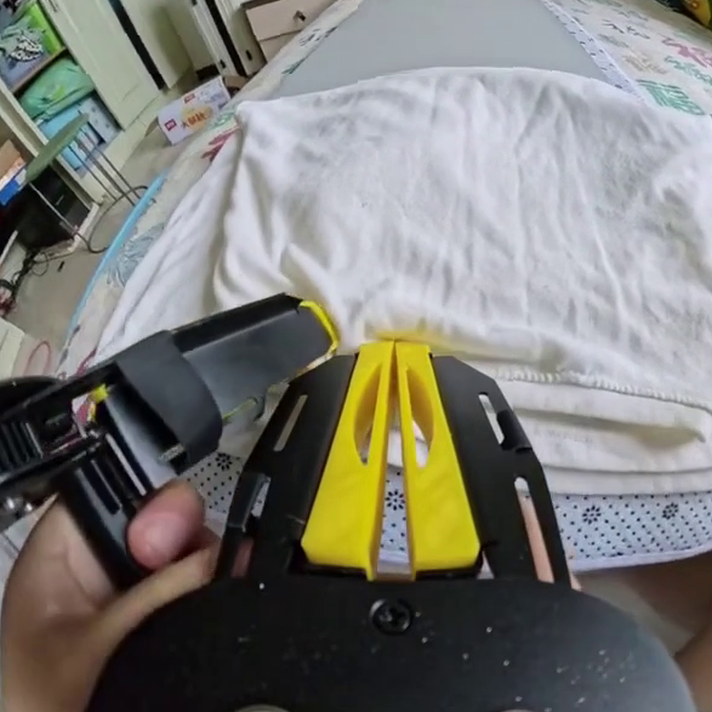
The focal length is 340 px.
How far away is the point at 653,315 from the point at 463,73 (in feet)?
0.958

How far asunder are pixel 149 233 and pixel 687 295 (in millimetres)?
510

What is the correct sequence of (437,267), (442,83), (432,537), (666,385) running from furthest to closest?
(442,83) > (437,267) > (666,385) > (432,537)

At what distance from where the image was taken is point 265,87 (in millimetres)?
487

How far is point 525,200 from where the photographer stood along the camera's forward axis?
218 millimetres

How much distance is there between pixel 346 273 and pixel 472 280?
83 millimetres

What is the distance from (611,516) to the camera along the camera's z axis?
149 millimetres

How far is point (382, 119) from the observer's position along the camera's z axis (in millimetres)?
265

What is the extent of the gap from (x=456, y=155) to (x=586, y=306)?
153mm

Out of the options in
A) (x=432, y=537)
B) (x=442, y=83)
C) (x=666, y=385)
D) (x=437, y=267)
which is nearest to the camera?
(x=432, y=537)

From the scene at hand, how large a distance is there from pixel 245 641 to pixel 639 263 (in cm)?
27.1

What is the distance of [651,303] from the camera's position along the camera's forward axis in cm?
16.5

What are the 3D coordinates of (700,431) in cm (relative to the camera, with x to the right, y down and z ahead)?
(18.1, 4.1, 11.9)

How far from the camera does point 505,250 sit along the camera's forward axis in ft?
0.681

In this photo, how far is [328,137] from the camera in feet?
0.925

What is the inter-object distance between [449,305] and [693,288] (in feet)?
0.573

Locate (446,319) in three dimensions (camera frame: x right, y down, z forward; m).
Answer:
(0.053, -0.022, 0.194)

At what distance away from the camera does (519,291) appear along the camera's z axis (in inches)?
7.64

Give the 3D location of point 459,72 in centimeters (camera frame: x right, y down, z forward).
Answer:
(9.5, -28.9, 26.7)

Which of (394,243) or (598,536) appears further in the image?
(394,243)

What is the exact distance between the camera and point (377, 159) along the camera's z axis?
0.248 meters

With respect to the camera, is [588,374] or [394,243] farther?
[394,243]

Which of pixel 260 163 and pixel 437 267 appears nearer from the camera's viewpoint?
pixel 437 267
